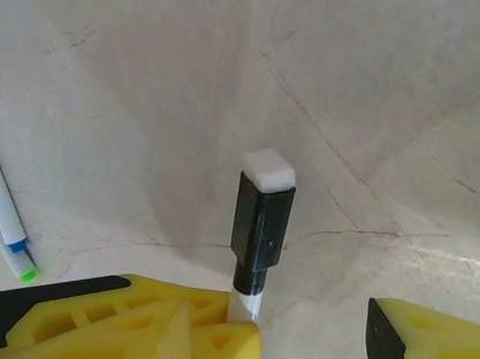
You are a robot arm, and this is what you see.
(1) Is the separation between the black-tipped white pen seen at column 266, row 195 and the tool tip below 1 cm?
Solution: no
